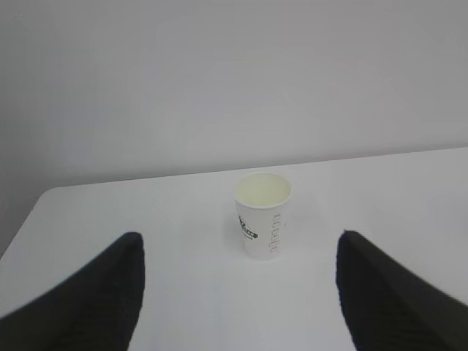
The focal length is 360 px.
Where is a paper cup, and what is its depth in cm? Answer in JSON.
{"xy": [262, 191], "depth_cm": 55.8}
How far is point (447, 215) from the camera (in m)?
0.604
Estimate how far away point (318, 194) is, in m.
0.674
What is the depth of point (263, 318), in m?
0.466
